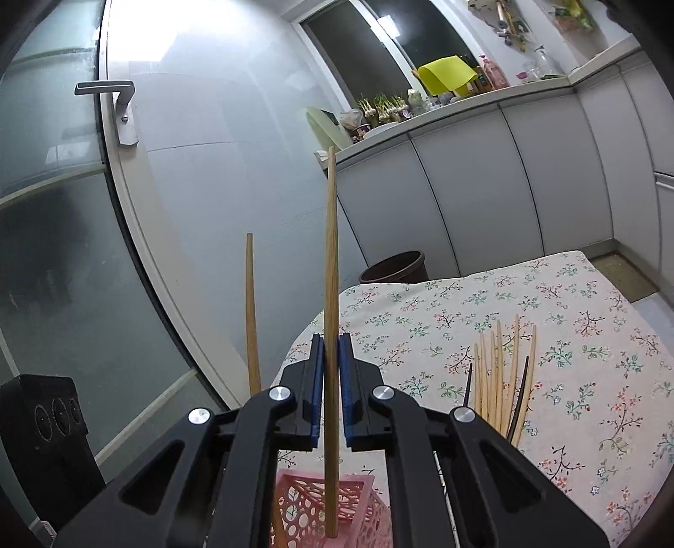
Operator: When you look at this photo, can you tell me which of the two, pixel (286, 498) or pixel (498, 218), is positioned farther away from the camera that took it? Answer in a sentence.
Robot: Between pixel (286, 498) and pixel (498, 218), the greater distance from the camera belongs to pixel (498, 218).
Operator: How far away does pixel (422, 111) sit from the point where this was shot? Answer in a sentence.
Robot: From the look of it, pixel (422, 111) is 49.6 in from the camera.
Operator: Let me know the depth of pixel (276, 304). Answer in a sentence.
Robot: The camera depth at pixel (276, 304) is 27.3 in.
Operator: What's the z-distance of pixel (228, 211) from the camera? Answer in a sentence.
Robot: Pixel (228, 211) has a depth from the camera of 24.3 in.
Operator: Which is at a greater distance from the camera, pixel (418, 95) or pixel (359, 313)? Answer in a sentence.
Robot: Out of pixel (418, 95) and pixel (359, 313), the one further from the camera is pixel (418, 95).
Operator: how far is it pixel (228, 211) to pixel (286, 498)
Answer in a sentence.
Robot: The actual distance between pixel (228, 211) and pixel (286, 498) is close to 24.8 in.
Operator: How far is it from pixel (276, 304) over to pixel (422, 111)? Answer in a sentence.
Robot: The Euclidean distance from pixel (276, 304) to pixel (422, 111) measures 55.2 in.
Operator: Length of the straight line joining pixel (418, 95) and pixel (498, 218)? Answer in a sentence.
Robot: The actual distance between pixel (418, 95) and pixel (498, 218) is close to 37.8 in.
